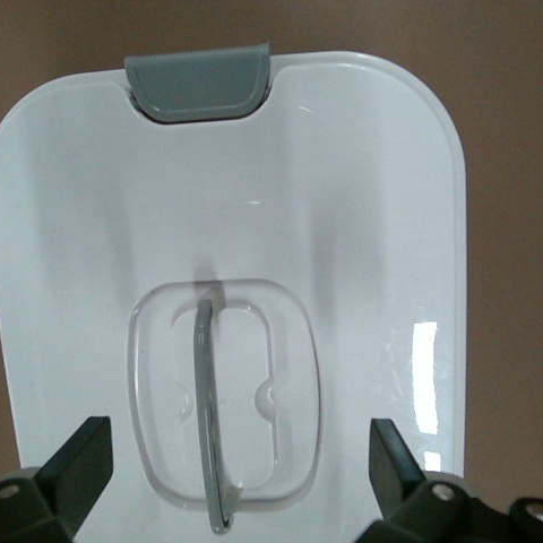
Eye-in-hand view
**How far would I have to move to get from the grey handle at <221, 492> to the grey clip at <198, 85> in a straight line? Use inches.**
Approx. 7 in

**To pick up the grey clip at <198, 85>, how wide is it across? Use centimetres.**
Approx. 3 cm

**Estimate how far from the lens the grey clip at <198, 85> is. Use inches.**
Approx. 8 in

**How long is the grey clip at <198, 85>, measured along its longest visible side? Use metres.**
Approx. 0.06 m

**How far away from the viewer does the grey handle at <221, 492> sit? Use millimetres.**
Approx. 210 mm

